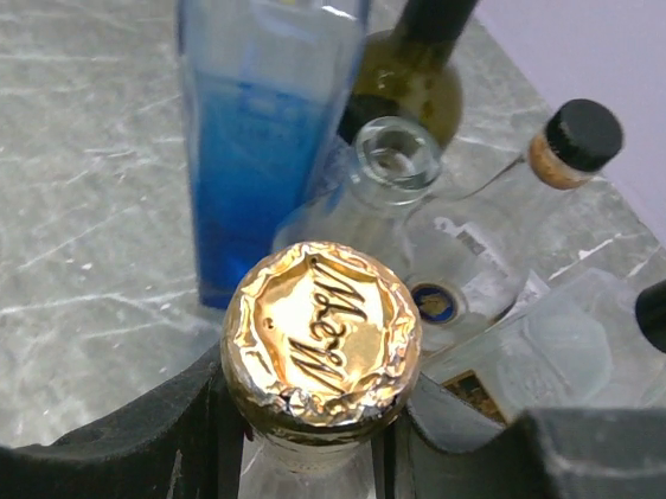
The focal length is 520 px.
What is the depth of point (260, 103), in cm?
18.5
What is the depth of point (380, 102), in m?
0.249
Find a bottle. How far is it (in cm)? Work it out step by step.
Position in the image: (321, 349)
Opposite edges: (233, 396), (417, 378)
Size in pixels = sqrt((417 - 233)**2 + (396 - 378)**2) = 185 px
Actual size ~ 3.3 cm
Depth = focal length * actual size / size in pixels = 520 * 3.3 / 185 = 9.3 cm
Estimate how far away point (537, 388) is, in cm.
24.6
